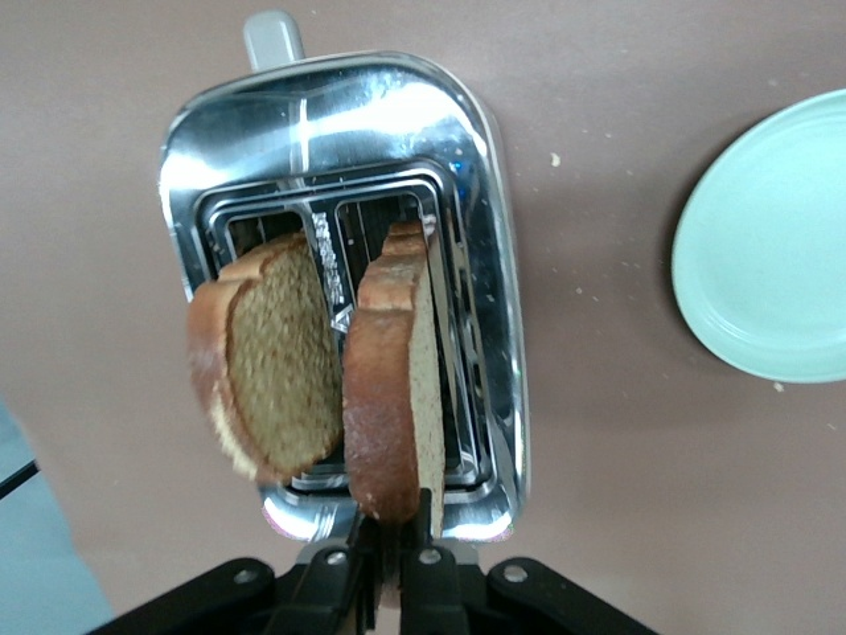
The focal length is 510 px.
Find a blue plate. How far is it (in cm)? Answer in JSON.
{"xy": [759, 248], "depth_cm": 36.3}
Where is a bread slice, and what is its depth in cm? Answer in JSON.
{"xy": [262, 356], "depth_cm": 22.0}
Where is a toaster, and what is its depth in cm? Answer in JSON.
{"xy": [333, 148], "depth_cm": 20.8}
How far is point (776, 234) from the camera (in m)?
0.359
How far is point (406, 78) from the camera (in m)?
0.197
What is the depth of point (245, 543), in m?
0.552
